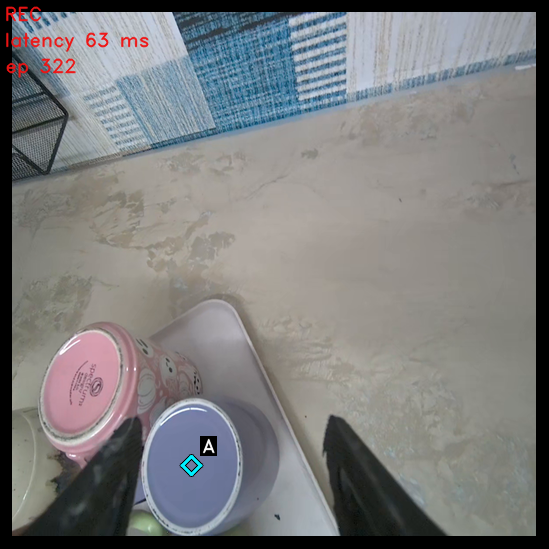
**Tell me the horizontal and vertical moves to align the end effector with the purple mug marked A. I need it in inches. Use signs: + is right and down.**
(-1.0, 4.3)

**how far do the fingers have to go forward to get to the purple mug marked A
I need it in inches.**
2.3

